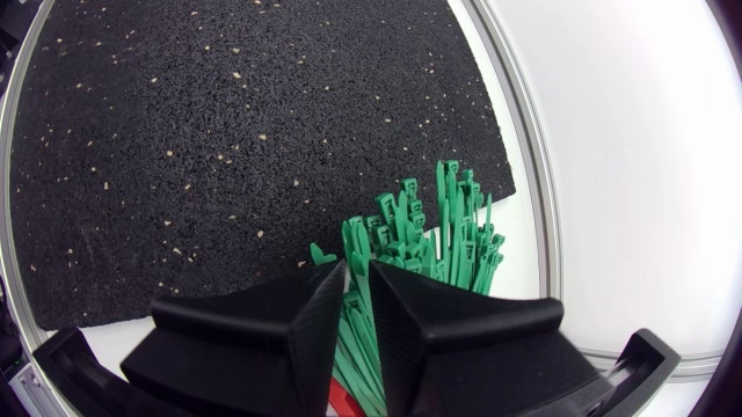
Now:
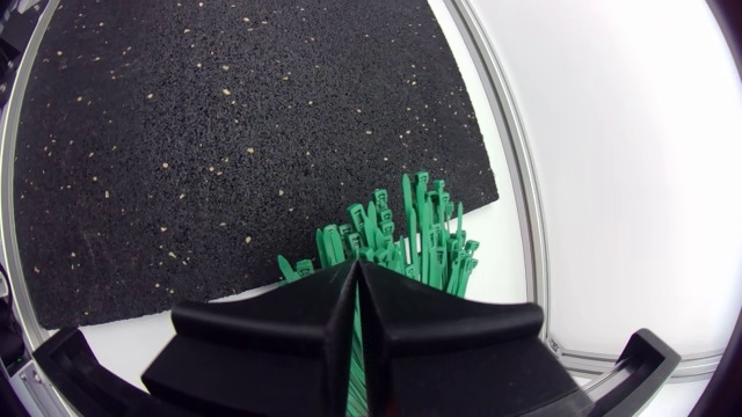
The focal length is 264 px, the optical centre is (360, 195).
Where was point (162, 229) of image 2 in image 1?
[166, 223]
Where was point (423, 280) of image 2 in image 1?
[452, 277]
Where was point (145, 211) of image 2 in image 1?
[147, 203]
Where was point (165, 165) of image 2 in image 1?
[169, 153]
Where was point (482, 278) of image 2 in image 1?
[501, 275]
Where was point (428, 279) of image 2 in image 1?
[457, 276]
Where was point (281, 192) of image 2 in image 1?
[296, 183]
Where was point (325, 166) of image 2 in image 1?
[343, 155]
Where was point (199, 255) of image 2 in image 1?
[207, 251]
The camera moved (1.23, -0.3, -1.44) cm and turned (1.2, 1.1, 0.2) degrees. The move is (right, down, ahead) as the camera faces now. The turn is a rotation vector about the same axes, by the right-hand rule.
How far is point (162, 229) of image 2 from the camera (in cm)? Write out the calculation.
In image 1: (166, 223)
Lens distortion: too large to triangulate
Estimated depth ≈ 15.8 cm
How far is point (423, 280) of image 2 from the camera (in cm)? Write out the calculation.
In image 1: (452, 277)
Lens distortion: too large to triangulate
Estimated depth ≈ 16.4 cm
